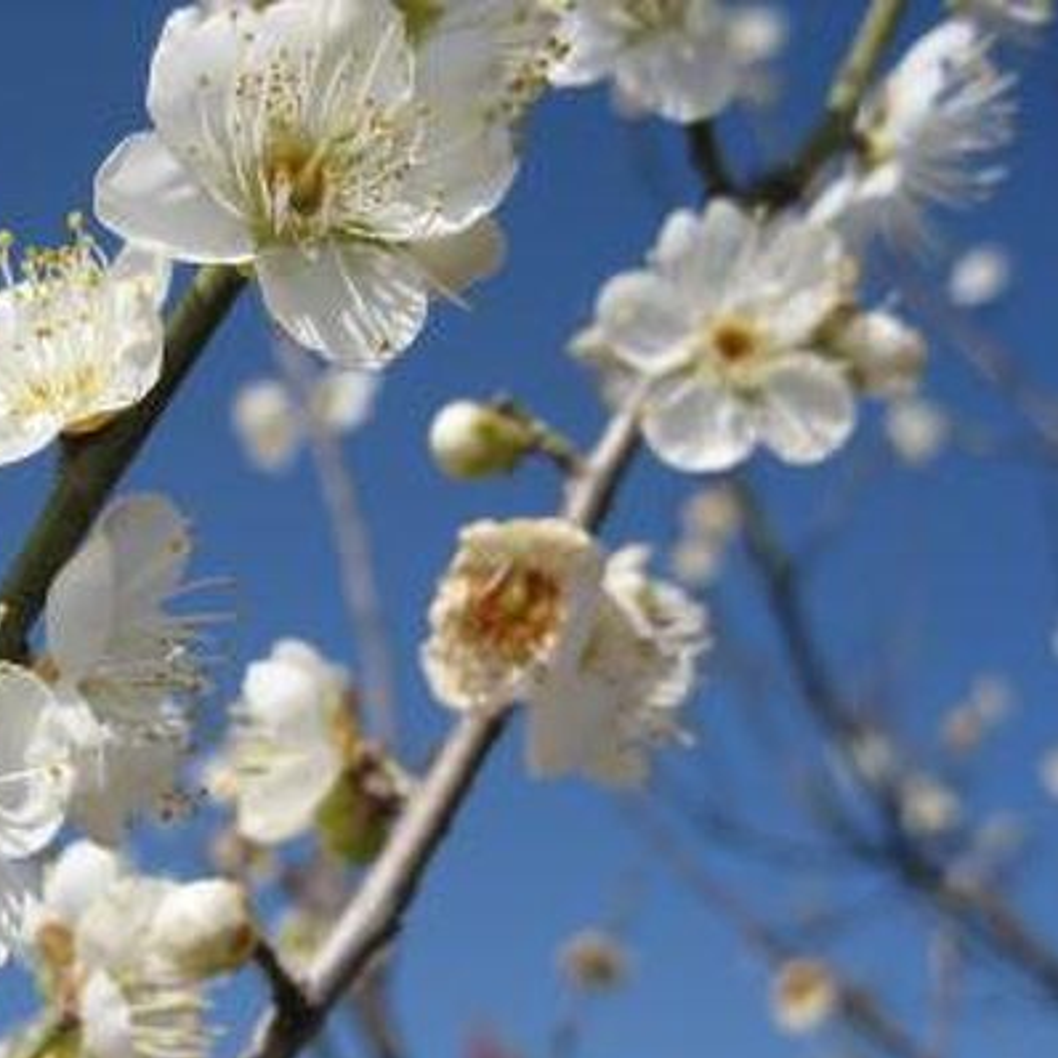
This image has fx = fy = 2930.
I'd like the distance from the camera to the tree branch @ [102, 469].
Around 16.6 cm.
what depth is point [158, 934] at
Estimated at 20.2 cm.
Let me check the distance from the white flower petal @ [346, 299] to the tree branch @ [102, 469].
It comes to 2.1 cm.
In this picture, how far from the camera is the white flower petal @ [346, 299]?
17.8 cm from the camera.
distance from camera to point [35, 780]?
The depth is 17.2 cm.
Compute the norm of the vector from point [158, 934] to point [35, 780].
Just about 3.3 cm.
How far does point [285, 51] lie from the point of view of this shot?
I'd say 18.2 cm.
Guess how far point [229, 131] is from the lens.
Around 18.1 cm.
